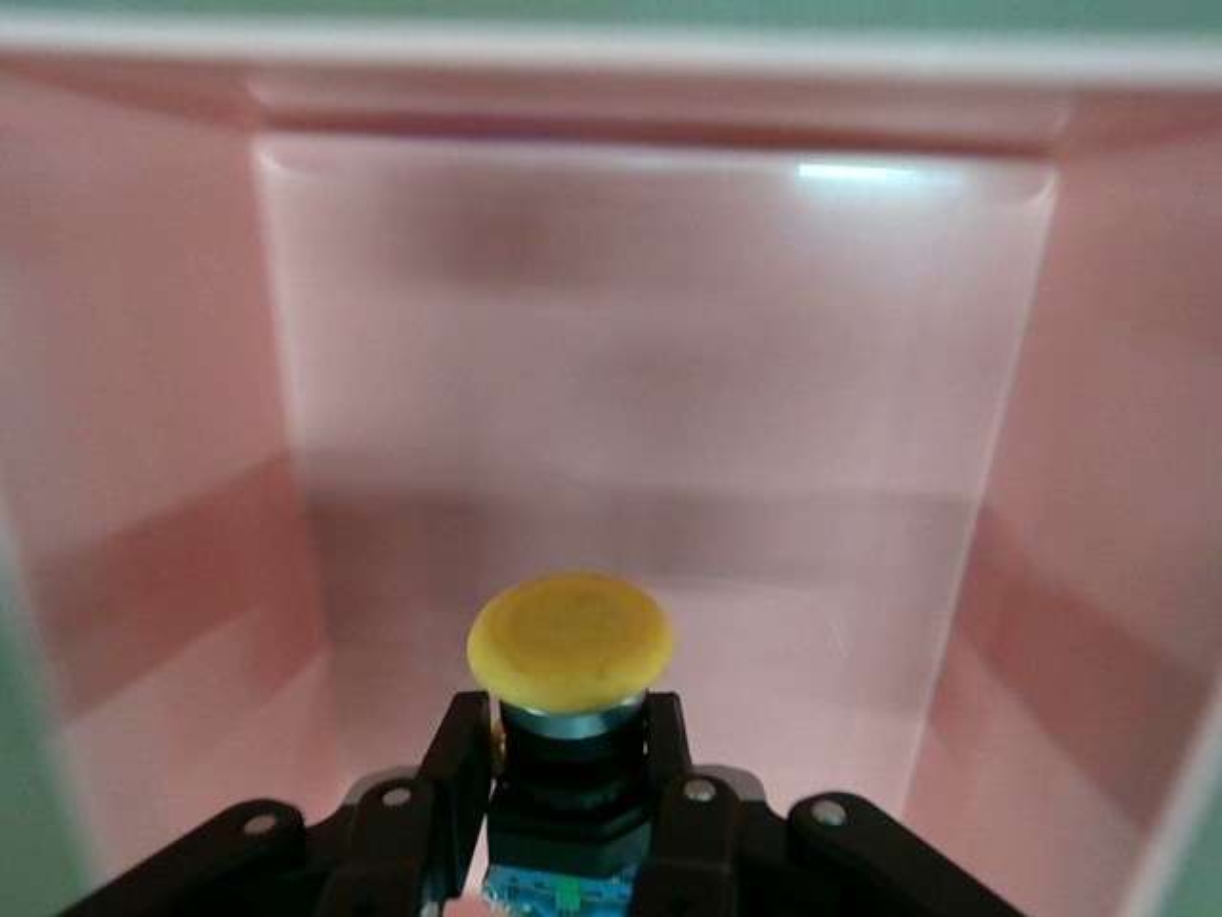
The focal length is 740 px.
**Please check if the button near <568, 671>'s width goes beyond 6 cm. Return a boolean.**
False

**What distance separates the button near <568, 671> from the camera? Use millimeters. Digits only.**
135

